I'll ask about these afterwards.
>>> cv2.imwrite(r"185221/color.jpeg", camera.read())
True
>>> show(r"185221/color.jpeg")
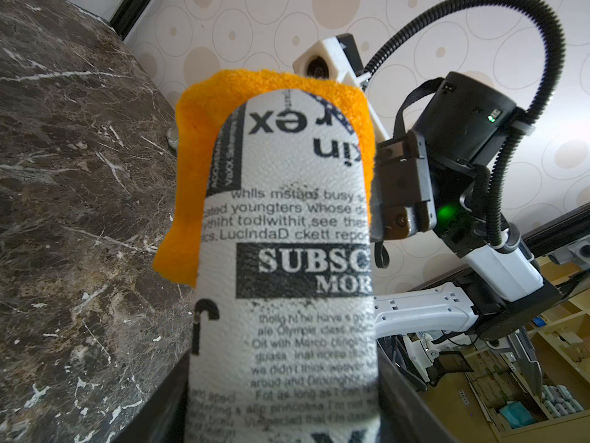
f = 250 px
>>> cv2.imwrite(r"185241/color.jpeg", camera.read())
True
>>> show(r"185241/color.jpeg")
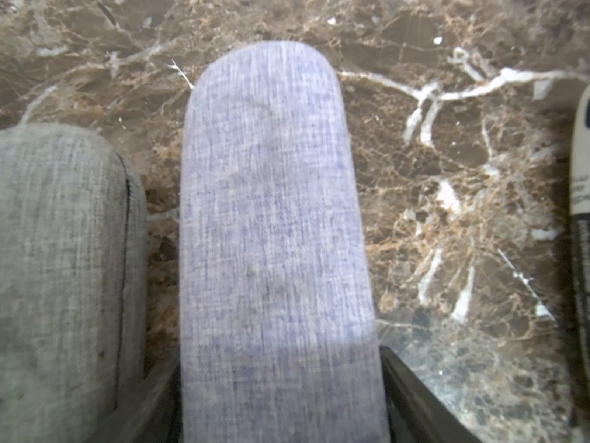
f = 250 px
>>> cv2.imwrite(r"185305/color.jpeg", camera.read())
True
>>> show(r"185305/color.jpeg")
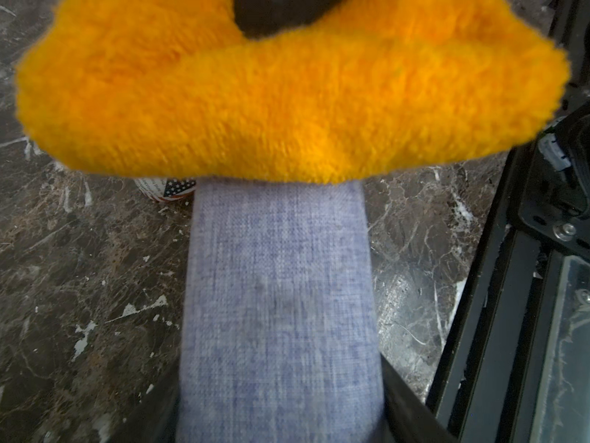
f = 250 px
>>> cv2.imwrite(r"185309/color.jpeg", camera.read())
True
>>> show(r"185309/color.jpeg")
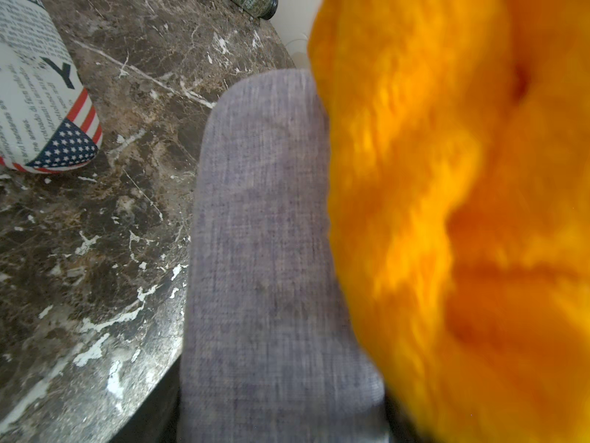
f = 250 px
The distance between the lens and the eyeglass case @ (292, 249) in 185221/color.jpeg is 8 cm.
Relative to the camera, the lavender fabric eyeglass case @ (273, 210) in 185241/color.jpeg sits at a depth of 7 cm.
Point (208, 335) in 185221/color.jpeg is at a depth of 7 cm.
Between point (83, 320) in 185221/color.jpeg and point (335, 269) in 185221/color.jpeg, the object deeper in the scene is point (83, 320) in 185221/color.jpeg.
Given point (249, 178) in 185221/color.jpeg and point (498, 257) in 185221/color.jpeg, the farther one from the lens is point (498, 257) in 185221/color.jpeg.
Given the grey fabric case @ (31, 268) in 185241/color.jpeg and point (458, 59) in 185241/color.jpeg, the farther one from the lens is point (458, 59) in 185241/color.jpeg.
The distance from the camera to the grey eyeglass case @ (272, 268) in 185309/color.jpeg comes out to 7 cm.
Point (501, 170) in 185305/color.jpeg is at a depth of 25 cm.
